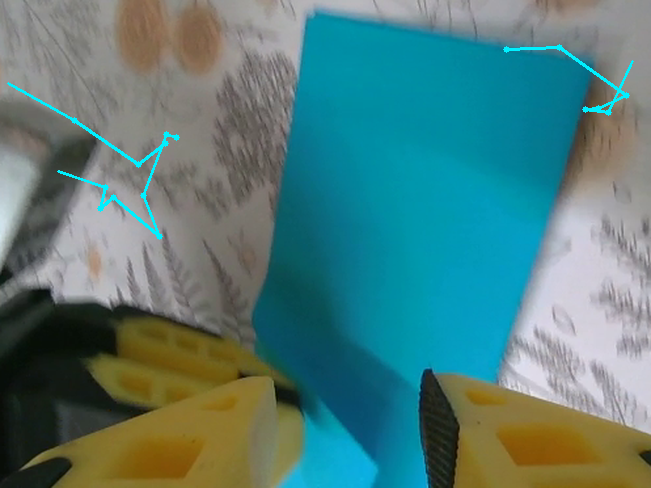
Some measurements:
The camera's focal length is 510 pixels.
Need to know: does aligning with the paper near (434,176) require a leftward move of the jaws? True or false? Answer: false
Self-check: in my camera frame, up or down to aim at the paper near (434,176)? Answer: up
